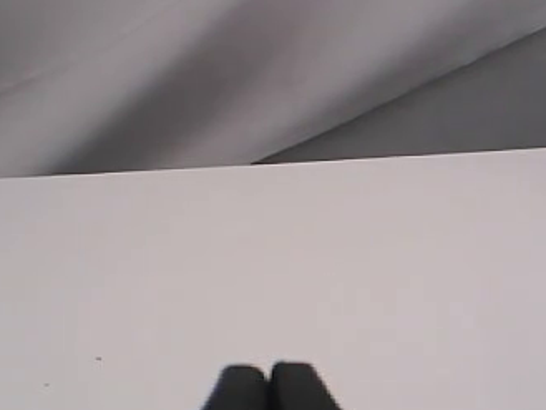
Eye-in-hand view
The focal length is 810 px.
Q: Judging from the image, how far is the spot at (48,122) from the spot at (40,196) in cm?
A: That's roughly 20.5 cm.
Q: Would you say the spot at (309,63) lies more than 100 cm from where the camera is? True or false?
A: False.
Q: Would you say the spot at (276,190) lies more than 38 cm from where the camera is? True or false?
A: True.
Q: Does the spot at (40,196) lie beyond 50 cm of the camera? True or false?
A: True.
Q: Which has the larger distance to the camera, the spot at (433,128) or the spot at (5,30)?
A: The spot at (433,128) is deeper.
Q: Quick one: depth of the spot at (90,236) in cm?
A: Depth: 55.2 cm.
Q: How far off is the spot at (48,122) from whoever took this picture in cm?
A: Approximately 78.5 cm.
